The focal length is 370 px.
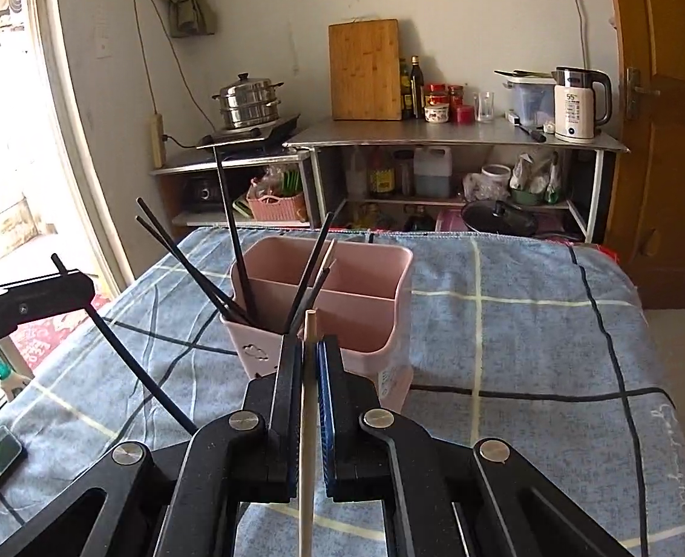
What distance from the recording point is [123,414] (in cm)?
33.9

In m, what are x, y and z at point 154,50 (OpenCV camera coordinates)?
(-0.808, -0.998, 1.257)

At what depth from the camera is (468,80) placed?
133.5 cm

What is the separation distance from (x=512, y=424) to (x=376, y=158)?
1.38 meters

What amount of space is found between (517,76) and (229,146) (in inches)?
44.43

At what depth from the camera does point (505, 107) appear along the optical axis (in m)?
1.35

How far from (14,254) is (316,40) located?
354.1 cm

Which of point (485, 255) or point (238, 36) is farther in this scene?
point (238, 36)

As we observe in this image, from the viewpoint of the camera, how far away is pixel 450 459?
7.2 centimetres

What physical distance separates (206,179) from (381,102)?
83.1cm

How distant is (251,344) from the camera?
30.4cm

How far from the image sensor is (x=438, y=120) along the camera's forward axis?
1.34 metres

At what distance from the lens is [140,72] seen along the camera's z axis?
122.8cm

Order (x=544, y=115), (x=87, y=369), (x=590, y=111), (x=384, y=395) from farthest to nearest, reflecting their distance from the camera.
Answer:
1. (x=544, y=115)
2. (x=590, y=111)
3. (x=87, y=369)
4. (x=384, y=395)

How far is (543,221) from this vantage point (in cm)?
132.4

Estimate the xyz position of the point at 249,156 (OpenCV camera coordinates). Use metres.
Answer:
(-0.338, -0.445, 1.279)

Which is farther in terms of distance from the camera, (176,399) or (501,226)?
(501,226)

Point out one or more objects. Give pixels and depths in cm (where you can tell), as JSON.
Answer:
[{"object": "pink divided chopstick basket", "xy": [374, 283], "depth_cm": 32.7}, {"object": "black chopstick", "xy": [132, 367]}, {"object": "pale wooden chopstick", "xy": [306, 459]}]
